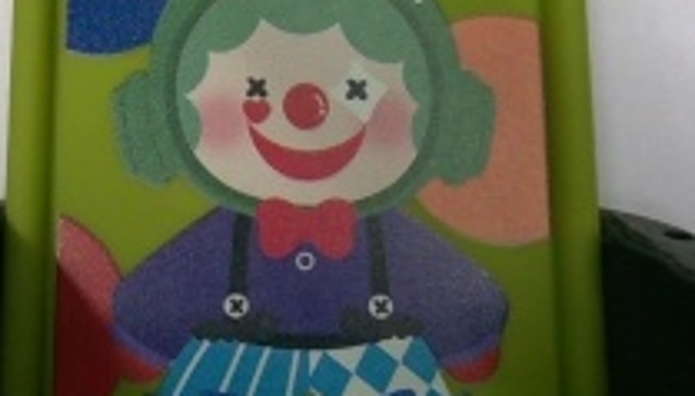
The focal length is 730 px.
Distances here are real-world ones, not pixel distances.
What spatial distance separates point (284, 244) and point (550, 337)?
0.03 metres

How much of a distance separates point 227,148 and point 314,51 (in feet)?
0.05

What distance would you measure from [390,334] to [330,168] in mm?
20

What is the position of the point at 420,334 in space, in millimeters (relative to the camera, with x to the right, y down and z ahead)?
(8, 15, 83)

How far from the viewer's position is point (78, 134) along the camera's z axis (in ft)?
0.26

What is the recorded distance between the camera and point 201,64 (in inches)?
3.24

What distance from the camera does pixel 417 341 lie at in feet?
0.27

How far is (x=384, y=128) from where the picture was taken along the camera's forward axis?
85 millimetres

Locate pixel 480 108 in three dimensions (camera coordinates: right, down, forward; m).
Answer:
(0.015, -0.010, 0.087)

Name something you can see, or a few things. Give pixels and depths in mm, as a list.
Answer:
- green case [300,124]: 83 mm

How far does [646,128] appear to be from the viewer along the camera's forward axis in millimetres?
114

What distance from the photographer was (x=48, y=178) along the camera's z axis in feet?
0.26

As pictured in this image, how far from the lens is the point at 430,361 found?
0.08 metres

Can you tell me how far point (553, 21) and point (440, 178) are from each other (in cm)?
2.3

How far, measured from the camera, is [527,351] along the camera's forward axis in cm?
8.5
